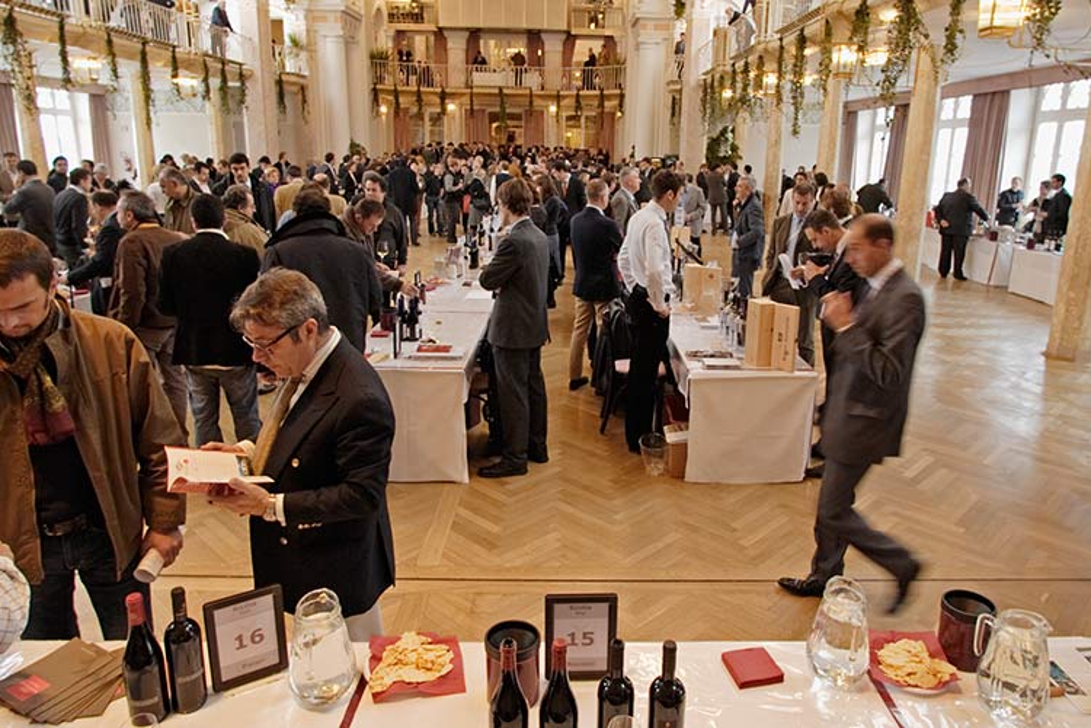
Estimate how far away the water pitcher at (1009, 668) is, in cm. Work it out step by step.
Endpoints: (1012, 609), (1014, 727)
Real size ~ 22.4 cm
Size in pixels = sqrt((1014 - 1012)**2 + (727 - 609)**2) = 118 px
Focal length ~ 840 px
Depth = focal length * real size / size in pixels = 840 * 22.4 / 118 = 159.5 cm
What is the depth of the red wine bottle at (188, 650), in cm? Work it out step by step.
Endpoints: (178, 586), (190, 713)
Real size ~ 23.9 cm
Size in pixels = sqrt((190 - 178)**2 + (713 - 586)**2) = 128 px
Depth = focal length * real size / size in pixels = 840 * 23.9 / 128 = 156.8 cm
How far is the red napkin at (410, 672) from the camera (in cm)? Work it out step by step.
Endpoints: (367, 667), (464, 667)
Real size ~ 19.2 cm
Size in pixels = 464 - 367 = 97 px
Depth = focal length * real size / size in pixels = 840 * 19.2 / 97 = 166.3 cm
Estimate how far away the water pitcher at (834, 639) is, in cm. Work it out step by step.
Endpoints: (840, 577), (839, 687)
Real size ~ 22.1 cm
Size in pixels = sqrt((840 - 839)**2 + (687 - 577)**2) = 110 px
Depth = focal length * real size / size in pixels = 840 * 22.1 / 110 = 168.8 cm
